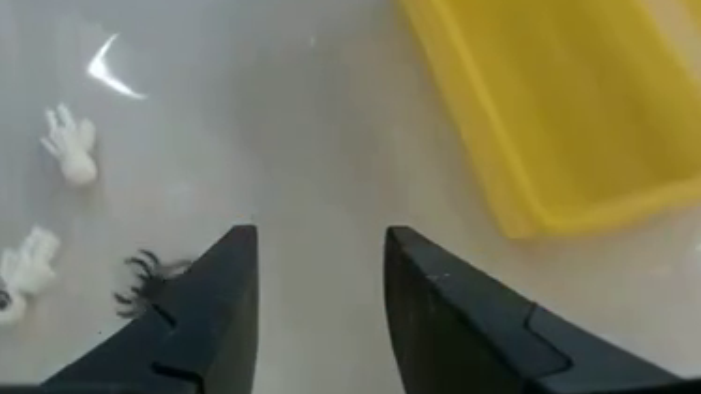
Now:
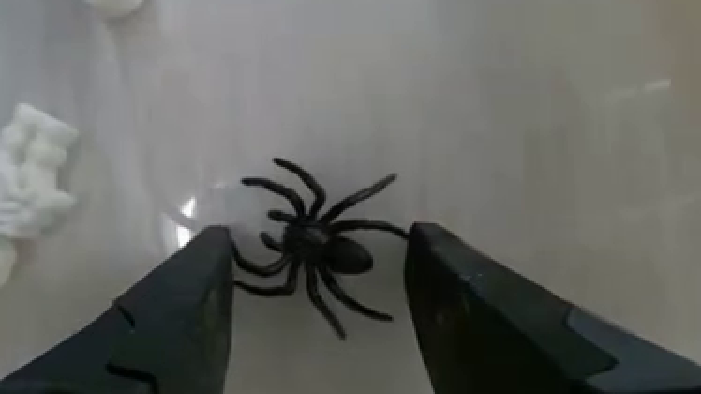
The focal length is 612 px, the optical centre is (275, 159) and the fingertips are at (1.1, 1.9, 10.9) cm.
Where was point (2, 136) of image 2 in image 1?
[25, 242]
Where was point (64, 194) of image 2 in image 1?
[54, 273]
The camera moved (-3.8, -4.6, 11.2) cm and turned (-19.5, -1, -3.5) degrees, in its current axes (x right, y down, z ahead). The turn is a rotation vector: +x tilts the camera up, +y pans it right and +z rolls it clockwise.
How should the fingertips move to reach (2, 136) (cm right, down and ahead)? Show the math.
Match in image 1: (25, 242)
Lens distortion: small
Corrected for the turn = (25, 242) rotated by (19.5, 1, 3.5) degrees = (35, 16)
Shift in y = 16 - 136 = -120 px
Pixels from centre = 16 - 159 = -143 px
Depth = (focal length * move down - pixels from centre * move ahead) / shift = (612 * (-4.6) - (-143) * 11.2) / (-120) = (-2815.2 - (-1601.6)) / (-120) = -1213.6 / (-120) = 10.1 cm
Right of the camera = (x - centre x) * depth / focal length = (2 - 275) * 10.1 / 612 = -4.5 cm
Down from the camera = (y - centre y) * depth / focal length = (136 - 159) * 10.1 / 612 = -0.4 cm
From the fingertips = (right, down, depth) - fingertips = (-4.5, -0.4, 10.1) - (1.1, 1.9, 10.9) = (-5.6, -2.3, -0.8) cm
If I closed now, would that point be between the fingertips? no
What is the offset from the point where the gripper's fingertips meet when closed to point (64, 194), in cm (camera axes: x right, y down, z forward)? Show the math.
Match in image 1: (54, 273)
Lens distortion: small
Corrected for the turn = (54, 273) rotated by (19.5, 1, 3.5) degrees = (66, 49)
Shift in y = 49 - 194 = -145 px
Pixels from centre = 49 - 159 = -110 px
Depth = (focal length * move down - pixels from centre * move ahead) / shift = (612 * (-4.6) - (-110) * 11.2) / (-145) = (-2815.2 - (-1232)) / (-145) = -1583.2 / (-145) = 10.9 cm
Right of the camera = (x - centre x) * depth / focal length = (64 - 275) * 10.9 / 612 = -3.8 cm
Down from the camera = (y - centre y) * depth / focal length = (194 - 159) * 10.9 / 612 = 0.6 cm
From the fingertips = (right, down, depth) - fingertips = (-3.8, 0.6, 10.9) - (1.1, 1.9, 10.9) = (-4.9, -1.3, 0.0) cm
If I closed now, would that point be between the fingertips? maybe
